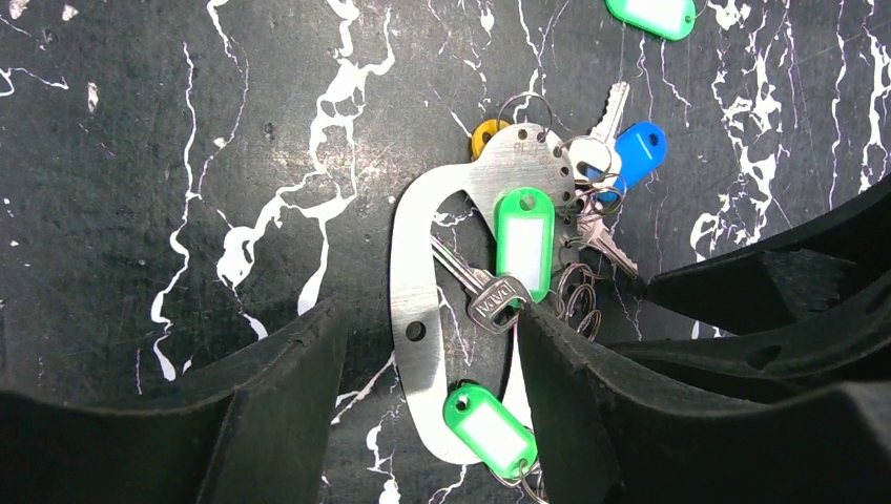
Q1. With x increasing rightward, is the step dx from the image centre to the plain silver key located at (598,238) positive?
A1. Yes.

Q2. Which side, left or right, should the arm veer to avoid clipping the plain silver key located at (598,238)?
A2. Left.

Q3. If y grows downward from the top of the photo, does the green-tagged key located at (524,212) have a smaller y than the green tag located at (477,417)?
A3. Yes.

